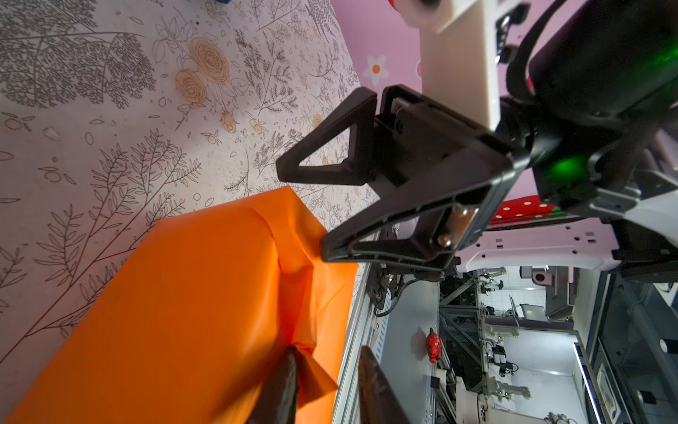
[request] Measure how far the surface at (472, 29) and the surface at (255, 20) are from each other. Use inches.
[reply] 11.5 inches
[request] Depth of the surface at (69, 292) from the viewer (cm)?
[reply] 13.8 centimetres
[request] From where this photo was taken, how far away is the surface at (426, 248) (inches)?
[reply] 5.3 inches
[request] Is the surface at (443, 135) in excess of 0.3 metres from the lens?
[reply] No
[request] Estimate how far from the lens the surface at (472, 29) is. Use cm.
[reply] 9.8 centimetres
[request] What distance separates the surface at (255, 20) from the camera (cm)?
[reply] 29.3 centimetres
